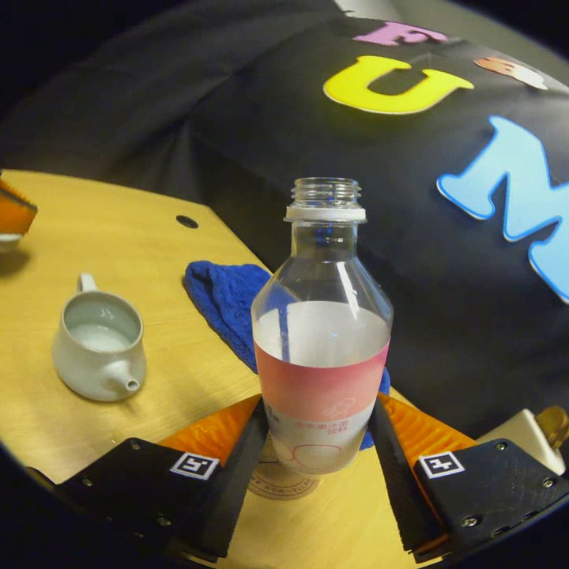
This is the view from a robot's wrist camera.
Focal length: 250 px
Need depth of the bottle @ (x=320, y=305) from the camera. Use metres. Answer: 0.088 metres
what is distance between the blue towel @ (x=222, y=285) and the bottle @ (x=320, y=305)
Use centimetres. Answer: 27.7 centimetres
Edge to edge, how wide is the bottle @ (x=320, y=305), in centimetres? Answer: 5.3 centimetres
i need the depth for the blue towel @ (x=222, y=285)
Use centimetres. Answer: 33.1 centimetres
